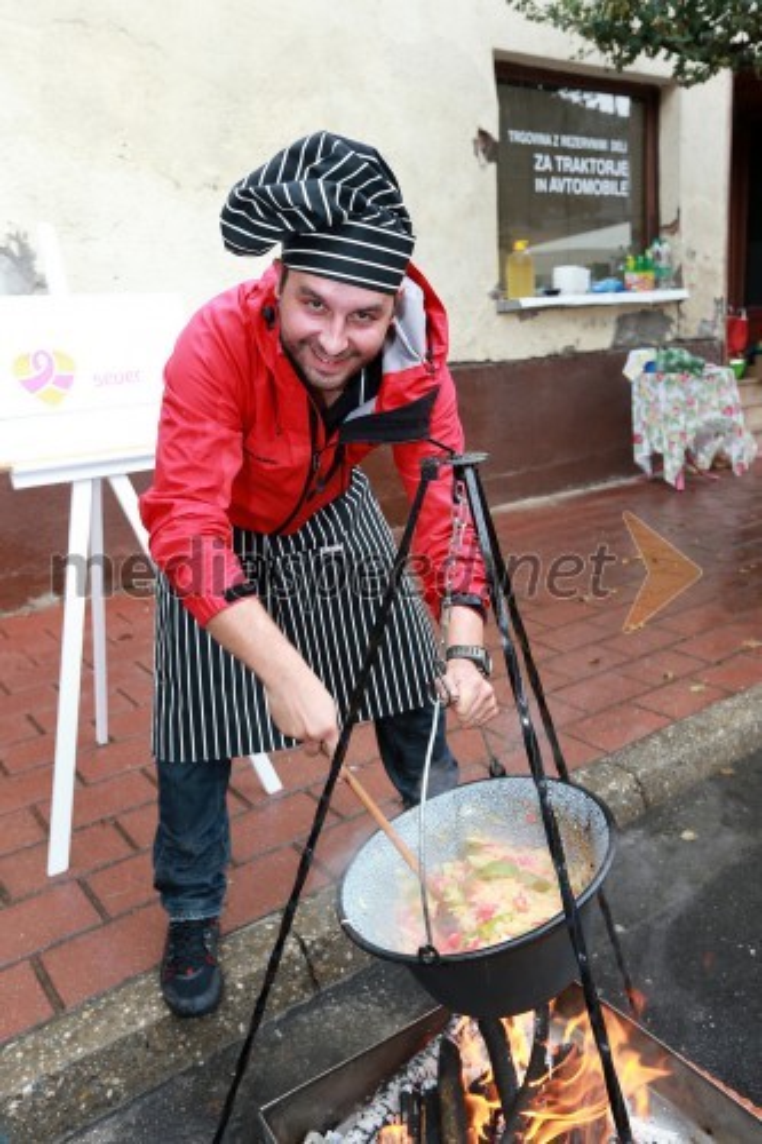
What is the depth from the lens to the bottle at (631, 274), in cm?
762.5
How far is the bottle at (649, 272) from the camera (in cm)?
762.7
